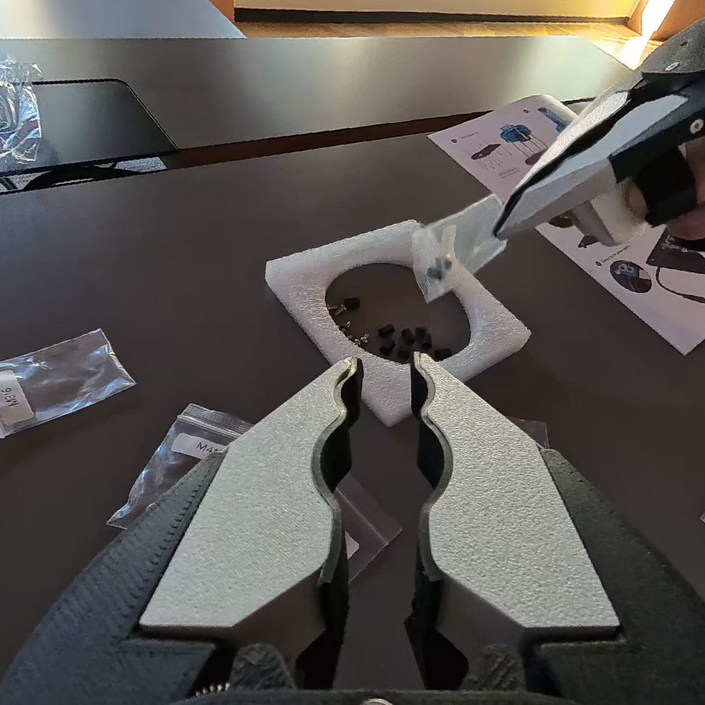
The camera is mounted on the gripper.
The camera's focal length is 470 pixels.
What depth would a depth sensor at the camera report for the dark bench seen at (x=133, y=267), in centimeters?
Roughly 27.3 cm
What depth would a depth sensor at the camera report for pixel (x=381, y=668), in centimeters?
Roughly 16.4 cm
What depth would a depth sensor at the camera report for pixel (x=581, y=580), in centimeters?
Roughly 6.4 cm
